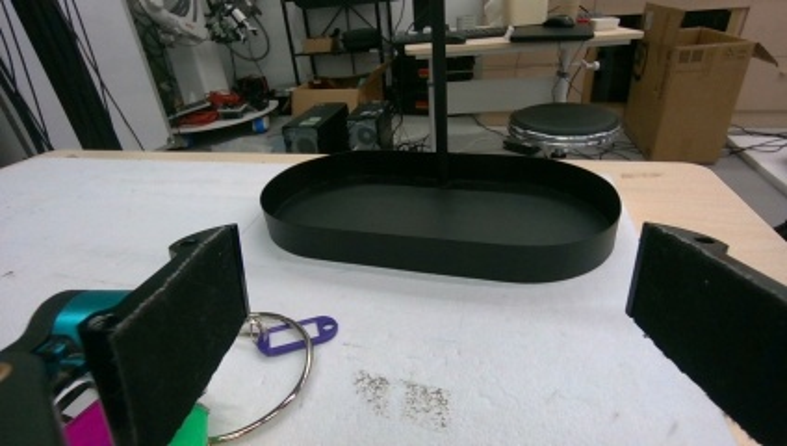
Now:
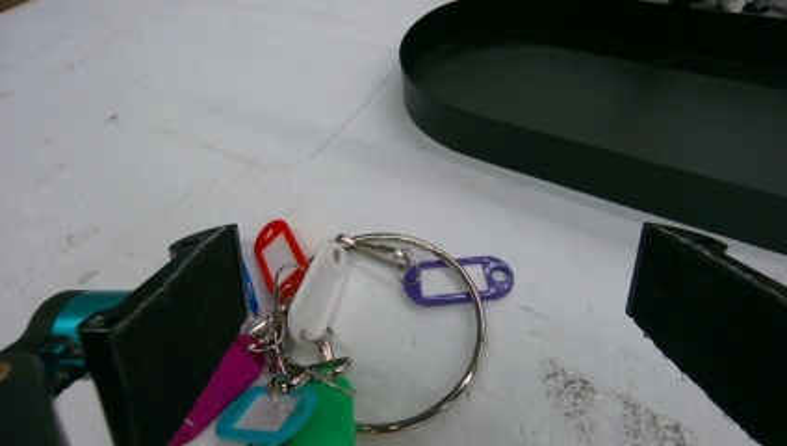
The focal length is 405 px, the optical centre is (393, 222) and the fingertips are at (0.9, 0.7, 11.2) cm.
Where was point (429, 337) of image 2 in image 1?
[274, 375]
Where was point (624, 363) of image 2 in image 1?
[409, 362]
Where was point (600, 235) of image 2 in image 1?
[400, 291]
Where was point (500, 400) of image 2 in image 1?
[323, 402]
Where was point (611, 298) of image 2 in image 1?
[404, 327]
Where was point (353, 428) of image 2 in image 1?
[205, 439]
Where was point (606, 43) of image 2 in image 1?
[413, 178]
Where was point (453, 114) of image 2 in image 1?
[307, 231]
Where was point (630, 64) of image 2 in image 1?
[429, 189]
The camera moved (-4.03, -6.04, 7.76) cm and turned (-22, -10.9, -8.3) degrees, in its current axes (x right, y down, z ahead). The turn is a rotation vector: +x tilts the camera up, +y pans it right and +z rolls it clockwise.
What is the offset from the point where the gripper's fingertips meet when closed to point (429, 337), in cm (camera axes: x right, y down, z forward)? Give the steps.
Same point in image 1: (274, 375)
Lens distortion: small
Without the rotation = (274, 375) rotated by (22, 10.9, 8.3) degrees = (351, 199)
Parallax in y = 199 - 337 = -138 px
Pixels from centre = 199 - 222 = -23 px
Depth = (focal length × move down - pixels from centre × move ahead) / parallax = (405 × (-6.04) - (-23) × 7.76) / (-138) = (-2446.2 - (-178.48)) / (-138) = -2267.72 / (-138) = 16.4 cm
Right of the camera = (x - centre x) × depth / focal length = (429 - 393) × 16.4 / 405 = 1.5 cm
Down from the camera = (y - centre y) × depth / focal length = (337 - 222) × 16.4 / 405 = 4.7 cm
Offset = (right, down, depth) - fingertips = (1.5, 4.7, 16.4) - (0.9, 0.7, 11.2) = (0.6, 4.0, 5.2) cm
Is that point where the fingertips would close? no
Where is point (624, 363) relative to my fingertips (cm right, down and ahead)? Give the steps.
Same point in image 1: (409, 362)
Lens distortion: small
Without the rotation = (409, 362) rotated by (22, 10.9, 8.3) degrees = (476, 209)
Parallax in y = 209 - 363 = -154 px
Pixels from centre = 209 - 222 = -13 px
Depth = (focal length × move down - pixels from centre × move ahead) / parallax = (405 × (-6.04) - (-13) × 7.76) / (-154) = (-2446.2 - (-100.88)) / (-154) = -2345.32 / (-154) = 15.2 cm
Right of the camera = (x - centre x) × depth / focal length = (624 - 393) × 15.2 / 405 = 8.7 cm
Down from the camera = (y - centre y) × depth / focal length = (363 - 222) × 15.2 / 405 = 5.3 cm
Offset = (right, down, depth) - fingertips = (8.7, 5.3, 15.2) - (0.9, 0.7, 11.2) = (7.8, 4.6, 4.0) cm
Is that point where the fingertips would close? no
